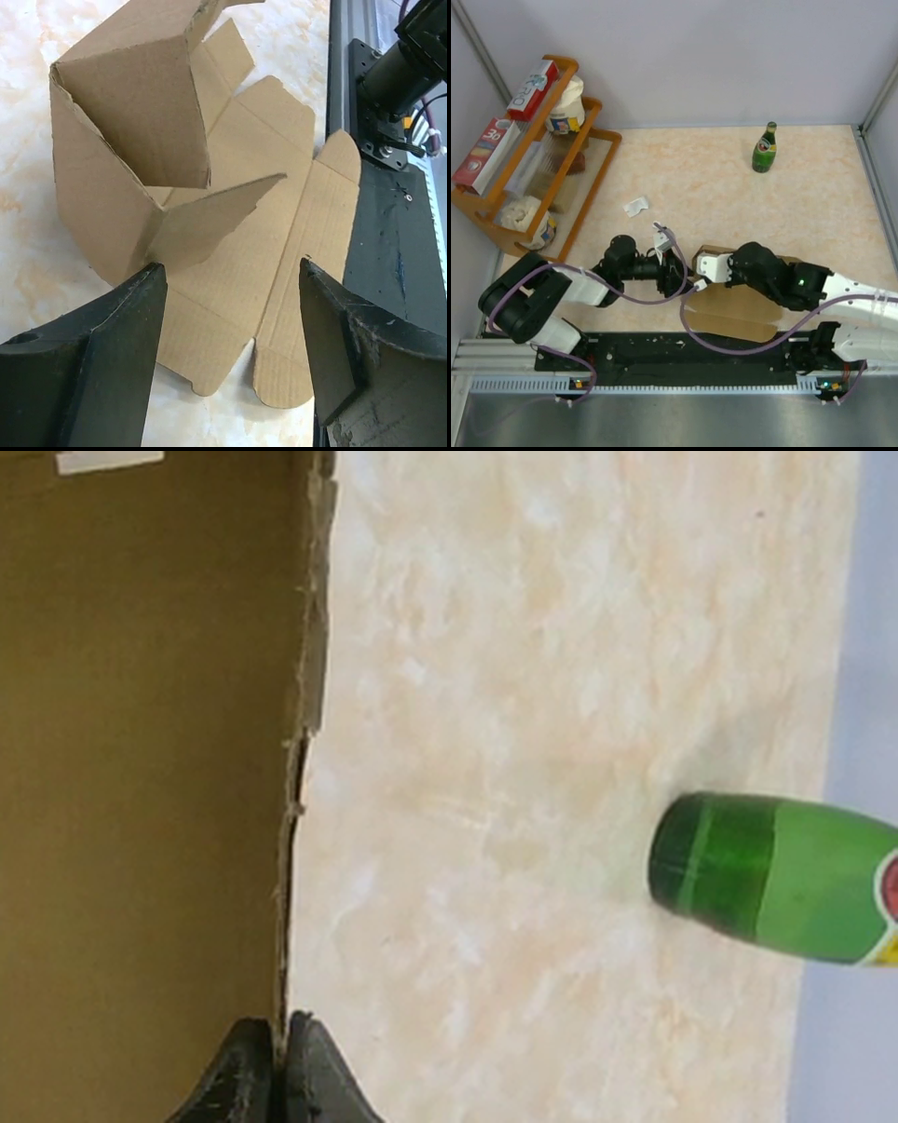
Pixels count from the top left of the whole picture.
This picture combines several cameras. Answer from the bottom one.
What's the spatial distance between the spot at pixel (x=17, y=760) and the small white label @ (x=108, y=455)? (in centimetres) 6.5
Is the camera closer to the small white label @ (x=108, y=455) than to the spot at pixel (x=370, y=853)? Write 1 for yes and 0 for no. 1
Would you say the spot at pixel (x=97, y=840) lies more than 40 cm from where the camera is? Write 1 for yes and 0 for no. 0
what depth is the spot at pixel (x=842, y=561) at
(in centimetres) 61.9
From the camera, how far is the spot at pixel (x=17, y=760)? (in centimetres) 20.6
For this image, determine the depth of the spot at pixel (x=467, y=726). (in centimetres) 38.5
